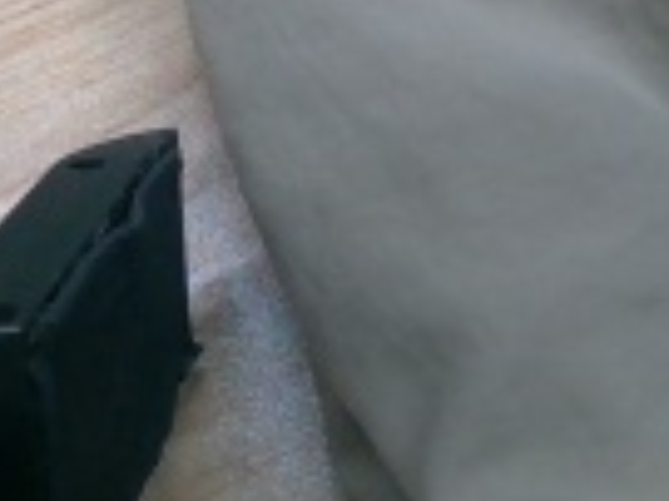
Input: I'm trying to figure out if pixel (101, 171) or pixel (52, 62) is closer to the camera. Which?
Output: pixel (101, 171)
Input: Work out how far pixel (433, 215) is from the camera's viewpoint. Roughly is fine.
Output: about 4 inches
Input: Find the depth of the shorts at pixel (636, 52). Roughly is fine.
Output: about 4 inches
Input: how far is it pixel (631, 62) to pixel (433, 215)
Roughly is fine.
Output: about 1 inch
Input: Checking: how far is pixel (483, 310) from my camera right now? Roughly is fine.
Output: about 4 inches
